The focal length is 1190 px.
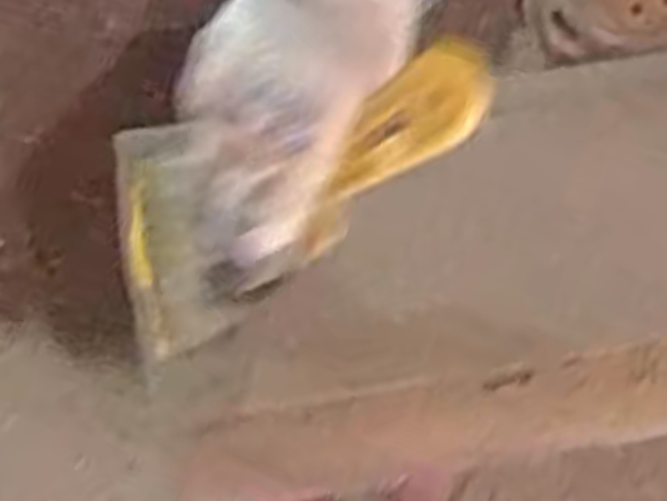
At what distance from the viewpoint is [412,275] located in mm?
583

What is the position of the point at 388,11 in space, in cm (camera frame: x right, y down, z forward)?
(2.2, -9.8, 49.0)

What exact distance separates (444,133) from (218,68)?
0.10 metres

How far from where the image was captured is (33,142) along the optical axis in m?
0.71

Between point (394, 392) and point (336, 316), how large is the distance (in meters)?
0.04

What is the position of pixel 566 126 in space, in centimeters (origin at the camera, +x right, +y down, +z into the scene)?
(11.7, -6.3, 61.1)

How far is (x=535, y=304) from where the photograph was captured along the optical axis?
586 mm

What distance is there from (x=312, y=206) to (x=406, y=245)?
0.09 meters

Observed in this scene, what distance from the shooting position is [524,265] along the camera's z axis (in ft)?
1.94

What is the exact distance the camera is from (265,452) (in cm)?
56.5

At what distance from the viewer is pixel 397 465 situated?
569 mm

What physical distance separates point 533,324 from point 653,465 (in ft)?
0.49

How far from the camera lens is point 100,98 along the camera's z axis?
72.0 centimetres

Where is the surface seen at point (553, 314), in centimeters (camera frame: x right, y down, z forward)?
(10.6, 3.1, 58.5)

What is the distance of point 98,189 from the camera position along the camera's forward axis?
0.70 m

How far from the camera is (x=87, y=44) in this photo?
729 millimetres
